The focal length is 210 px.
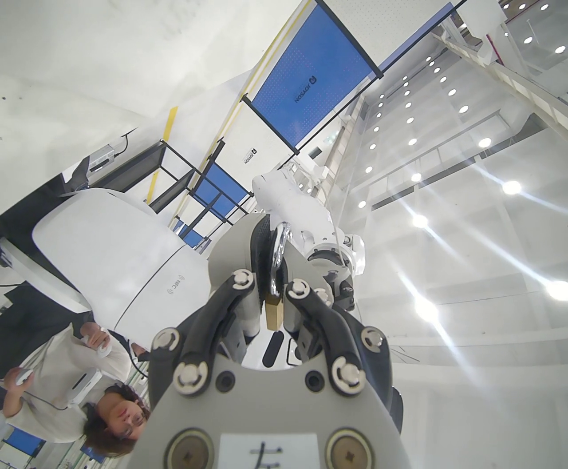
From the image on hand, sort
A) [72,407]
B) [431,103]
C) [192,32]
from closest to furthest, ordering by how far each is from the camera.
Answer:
[192,32], [72,407], [431,103]

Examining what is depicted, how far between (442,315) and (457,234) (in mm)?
2643

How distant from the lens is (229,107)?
3.19 m

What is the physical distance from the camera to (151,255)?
401 millimetres

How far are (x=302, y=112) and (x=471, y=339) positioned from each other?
24.092 ft

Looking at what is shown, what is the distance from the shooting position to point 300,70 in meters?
2.73

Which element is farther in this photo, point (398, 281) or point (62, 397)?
point (398, 281)

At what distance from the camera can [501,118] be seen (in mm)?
6503

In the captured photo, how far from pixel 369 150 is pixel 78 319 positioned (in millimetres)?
10950

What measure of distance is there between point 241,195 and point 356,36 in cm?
346.6

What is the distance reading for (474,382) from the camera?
5031 millimetres

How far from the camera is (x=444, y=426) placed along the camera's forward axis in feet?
16.65

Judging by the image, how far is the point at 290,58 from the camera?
267.1cm

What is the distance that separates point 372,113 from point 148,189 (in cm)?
1125.2

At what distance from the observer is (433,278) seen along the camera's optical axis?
22.304 ft

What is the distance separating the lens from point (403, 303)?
714.9 centimetres

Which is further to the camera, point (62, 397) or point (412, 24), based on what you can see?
point (412, 24)

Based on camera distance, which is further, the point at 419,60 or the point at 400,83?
the point at 400,83

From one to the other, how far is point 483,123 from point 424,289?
6.20m

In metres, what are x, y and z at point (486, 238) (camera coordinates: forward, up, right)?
(6.108, -0.102, 6.405)

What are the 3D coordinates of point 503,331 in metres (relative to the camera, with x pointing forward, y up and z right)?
(5.090, -2.535, 6.004)

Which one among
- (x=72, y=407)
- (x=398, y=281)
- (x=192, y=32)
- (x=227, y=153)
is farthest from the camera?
(x=398, y=281)

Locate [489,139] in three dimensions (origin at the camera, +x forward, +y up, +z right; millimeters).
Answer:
(6668, 3254, 7263)
